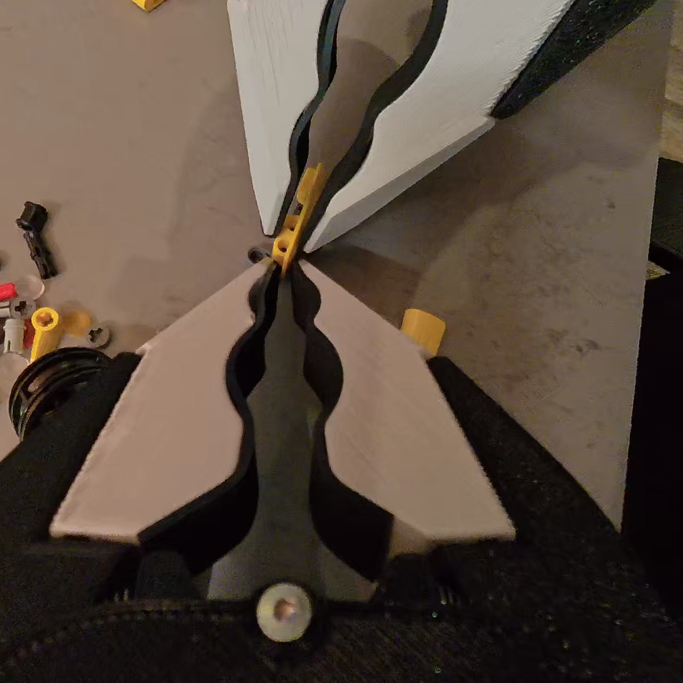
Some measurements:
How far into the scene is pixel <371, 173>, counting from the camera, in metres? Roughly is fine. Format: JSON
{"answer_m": 0.12}
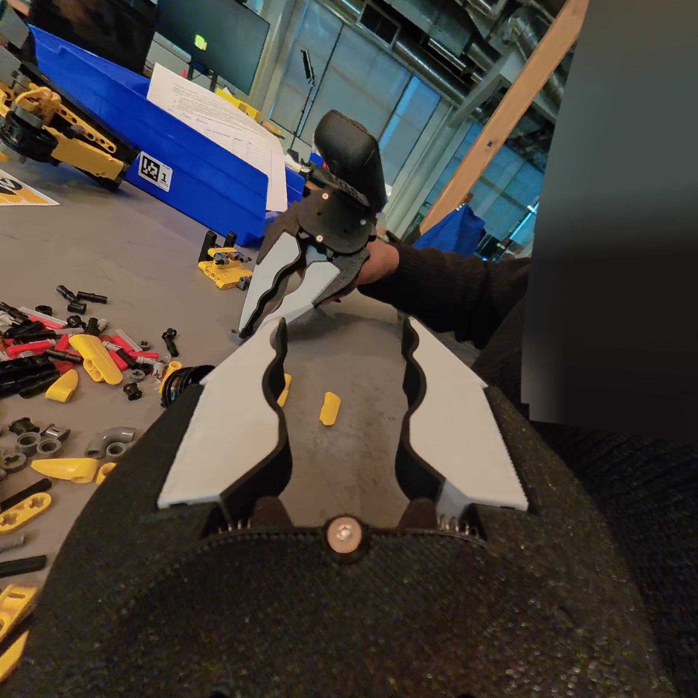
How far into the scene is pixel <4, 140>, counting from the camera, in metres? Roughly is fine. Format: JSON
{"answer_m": 0.23}
